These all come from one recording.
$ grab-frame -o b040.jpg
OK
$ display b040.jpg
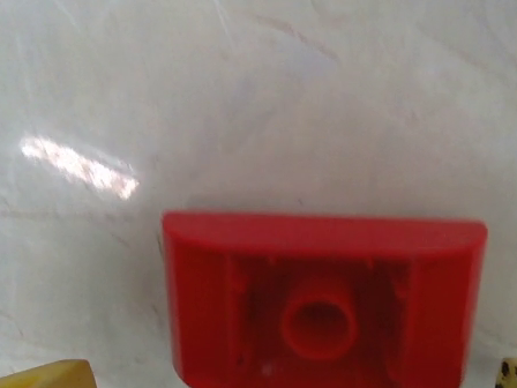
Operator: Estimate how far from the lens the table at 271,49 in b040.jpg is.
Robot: The depth is 0.087m.
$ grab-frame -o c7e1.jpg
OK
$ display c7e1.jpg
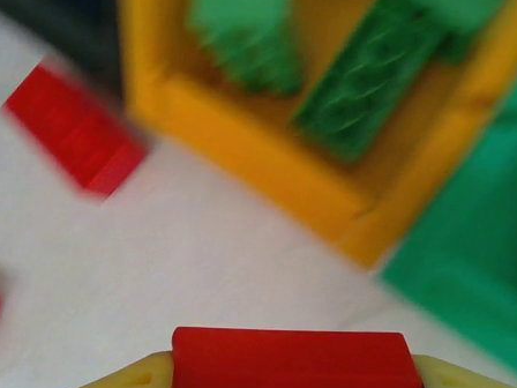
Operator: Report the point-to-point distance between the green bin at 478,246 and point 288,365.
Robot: 0.139m
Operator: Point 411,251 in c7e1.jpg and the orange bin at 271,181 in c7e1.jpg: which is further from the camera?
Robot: The orange bin at 271,181 in c7e1.jpg is the more distant one.
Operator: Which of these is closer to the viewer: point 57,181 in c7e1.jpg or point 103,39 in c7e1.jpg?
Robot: That would be point 103,39 in c7e1.jpg.
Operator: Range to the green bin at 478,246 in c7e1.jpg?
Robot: About 0.182m.
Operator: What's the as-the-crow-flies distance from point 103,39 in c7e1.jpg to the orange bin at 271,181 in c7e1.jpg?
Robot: Roughly 0.090m in a straight line.
